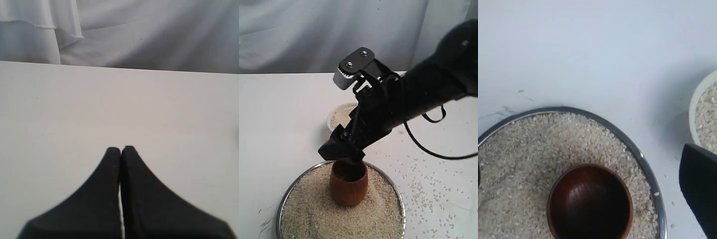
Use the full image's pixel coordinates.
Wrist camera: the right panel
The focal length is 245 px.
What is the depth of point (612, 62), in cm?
33.8
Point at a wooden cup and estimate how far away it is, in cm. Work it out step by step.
Pixel: (589, 201)
Edges: (547, 201), (632, 201)
Apparent size = 632 - 547 = 85 px
Real size: about 7.4 cm
Depth = focal length * real size / apparent size = 245 * 7.4 / 85 = 21.3 cm
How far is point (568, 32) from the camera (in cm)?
37.1
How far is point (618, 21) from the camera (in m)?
0.360
